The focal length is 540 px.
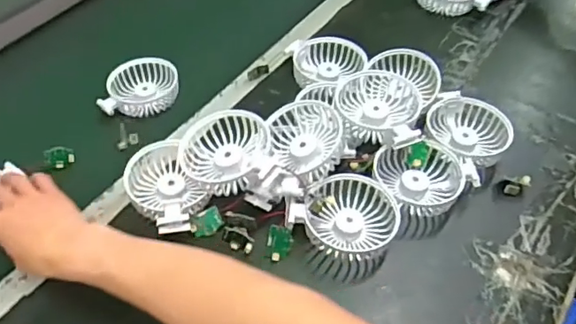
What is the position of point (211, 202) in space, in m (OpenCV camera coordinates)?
(-0.077, 0.040, 0.538)

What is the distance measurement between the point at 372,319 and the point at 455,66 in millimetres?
376

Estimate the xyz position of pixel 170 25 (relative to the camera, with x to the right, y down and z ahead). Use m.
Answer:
(-0.174, -0.202, 0.787)

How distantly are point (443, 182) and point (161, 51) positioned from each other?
0.41m

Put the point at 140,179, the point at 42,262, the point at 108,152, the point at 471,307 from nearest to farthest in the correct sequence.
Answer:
1. the point at 42,262
2. the point at 471,307
3. the point at 140,179
4. the point at 108,152

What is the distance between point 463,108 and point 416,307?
0.26 metres

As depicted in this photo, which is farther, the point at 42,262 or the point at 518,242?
the point at 518,242

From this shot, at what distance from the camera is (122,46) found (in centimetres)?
74.1

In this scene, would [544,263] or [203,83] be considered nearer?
[544,263]

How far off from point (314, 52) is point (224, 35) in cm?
15.7

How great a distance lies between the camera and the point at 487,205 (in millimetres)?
562

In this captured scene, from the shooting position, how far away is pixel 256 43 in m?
0.76

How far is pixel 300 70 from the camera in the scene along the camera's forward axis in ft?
2.20

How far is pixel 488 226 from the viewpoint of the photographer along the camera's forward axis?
55.0 centimetres

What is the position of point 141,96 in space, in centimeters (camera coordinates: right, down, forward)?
(-18.9, -8.5, 68.2)

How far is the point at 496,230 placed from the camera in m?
0.55

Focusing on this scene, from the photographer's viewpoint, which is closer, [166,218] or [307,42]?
[166,218]

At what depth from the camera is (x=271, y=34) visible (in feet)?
2.56

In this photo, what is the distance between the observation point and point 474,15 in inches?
30.89

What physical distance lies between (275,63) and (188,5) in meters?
0.24

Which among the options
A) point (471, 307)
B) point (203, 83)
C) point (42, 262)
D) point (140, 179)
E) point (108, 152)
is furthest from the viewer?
point (203, 83)

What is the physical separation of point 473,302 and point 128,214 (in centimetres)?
33.7

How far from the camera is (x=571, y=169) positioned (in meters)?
0.60
